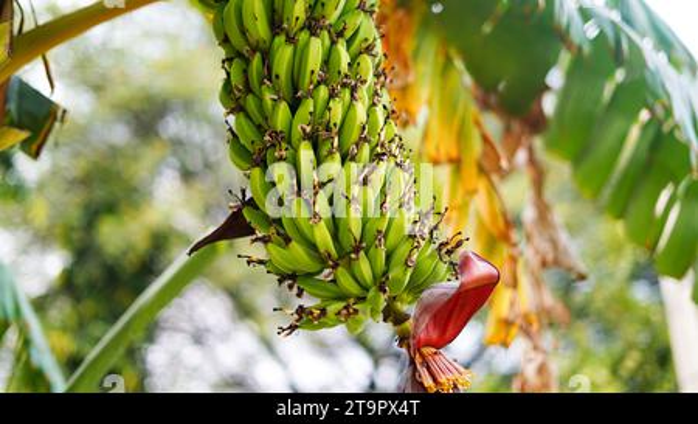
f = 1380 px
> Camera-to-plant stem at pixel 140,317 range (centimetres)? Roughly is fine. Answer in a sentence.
The depth is 279 cm.
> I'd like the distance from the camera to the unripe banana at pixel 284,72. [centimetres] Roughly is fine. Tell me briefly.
Roughly 207 cm from the viewpoint.
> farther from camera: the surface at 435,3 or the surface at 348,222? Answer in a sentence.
It's the surface at 435,3.
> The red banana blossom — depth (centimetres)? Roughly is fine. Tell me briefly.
Close to 193 cm.
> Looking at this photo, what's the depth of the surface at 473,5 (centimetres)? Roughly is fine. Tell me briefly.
About 326 cm.
